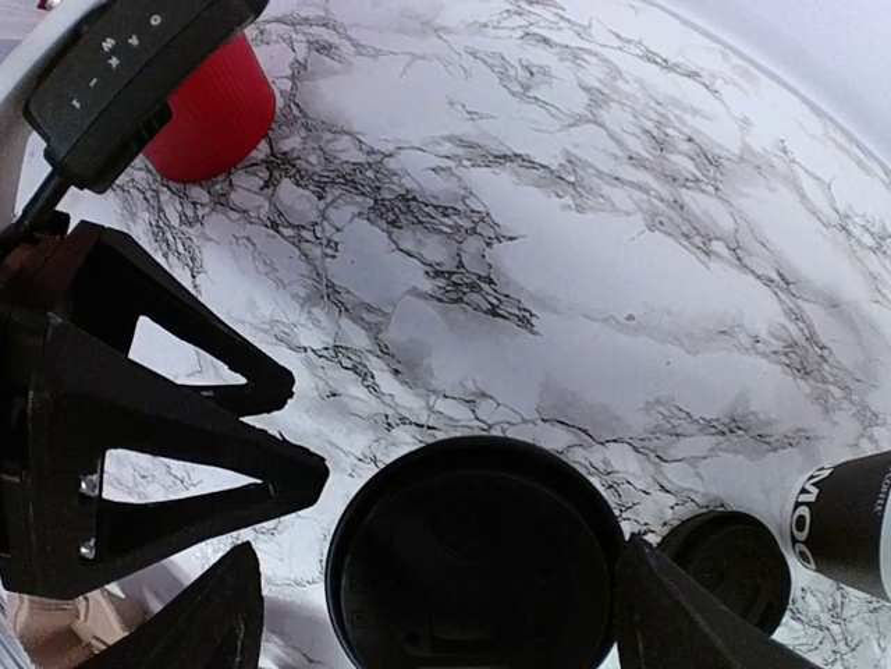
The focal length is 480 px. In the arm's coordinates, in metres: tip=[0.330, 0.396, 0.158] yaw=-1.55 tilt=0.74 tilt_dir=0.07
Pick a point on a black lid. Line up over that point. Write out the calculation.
Black lid: at (726, 549)
Where the gripper would land: (442, 555)
Offset right in the image ≈ 0.140 m
Offset up in the image ≈ -0.029 m
Image right, in the arm's axes = (cos(yaw), sin(yaw)) = (cos(-1.55), sin(-1.55)) = (0.021, -1.000)
Image up, in the arm's axes = (-sin(yaw), cos(yaw)) = (1.000, 0.021)
Move = offset right * image right + offset up * image up = 0.140 * (0.021, -1.000) + (-0.029) * (1.000, 0.021) = (-0.026, -0.141) m
New position = tip + move = (0.330, 0.396) + (-0.026, -0.141) = (0.304, 0.255) m
Distance to move = sqrt((-0.026)^2 + (-0.141)^2) = 0.143 m
Lined up to begin with (within 0.02 m)? 0.143 >= 0.02, so no
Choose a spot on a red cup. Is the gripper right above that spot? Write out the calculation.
Red cup: at (224, 105)
Where the gripper would land: (442, 555)
Offset right in the image ≈ -0.132 m
Offset up in the image ≈ 0.229 m
Image right, in the arm's axes = (cos(yaw), sin(yaw)) = (cos(-1.55), sin(-1.55)) = (0.021, -1.000)
Image up, in the arm's axes = (-sin(yaw), cos(yaw)) = (1.000, 0.021)
Move = offset right * image right + offset up * image up = -0.132 * (0.021, -1.000) + 0.229 * (1.000, 0.021) = (0.226, 0.137) m
New position = tip + move = (0.330, 0.396) + (0.226, 0.137) = (0.556, 0.533) m
Distance to move = sqrt(0.226^2 + 0.137^2) = 0.264 m
Lined up (within 0.02 m)? 0.264 >= 0.02, so no
